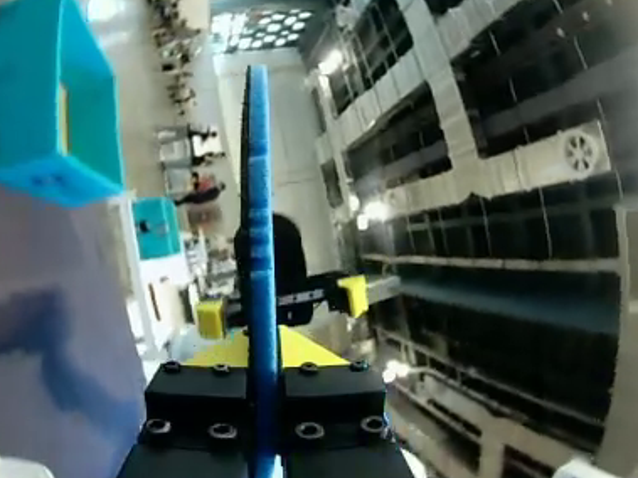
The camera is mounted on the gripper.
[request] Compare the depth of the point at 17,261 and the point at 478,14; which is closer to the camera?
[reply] The point at 17,261 is closest.
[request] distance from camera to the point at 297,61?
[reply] The point at 297,61 sits about 7.66 meters away.
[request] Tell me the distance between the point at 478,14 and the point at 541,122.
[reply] Close to 1.68 meters.
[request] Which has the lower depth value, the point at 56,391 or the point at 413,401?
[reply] Going with the point at 56,391.
